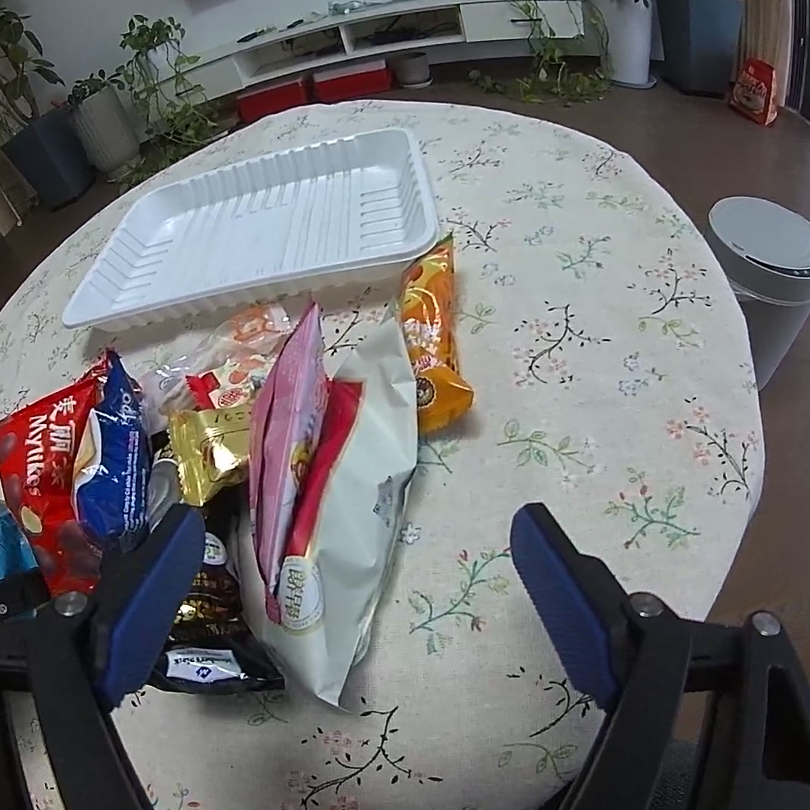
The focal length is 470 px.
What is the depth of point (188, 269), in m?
0.357
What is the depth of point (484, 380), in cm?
22.2
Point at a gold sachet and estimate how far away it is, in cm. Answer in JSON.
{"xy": [208, 443], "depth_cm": 19.4}
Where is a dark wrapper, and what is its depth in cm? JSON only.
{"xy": [208, 641], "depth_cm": 13.6}
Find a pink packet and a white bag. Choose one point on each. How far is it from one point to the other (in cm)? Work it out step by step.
Pink packet: pixel (289, 420), depth ≈ 16.5 cm
White bag: pixel (369, 466), depth ≈ 17.5 cm
Difference in the image plane ≈ 3.4 cm
Depth difference = 17.5 − 16.5 = 1.0 cm
Straight-line distance = √(difference in the image plane² + depth difference²) = √(3.4² + 1.0²) = 3.5 cm
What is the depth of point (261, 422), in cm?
17.9
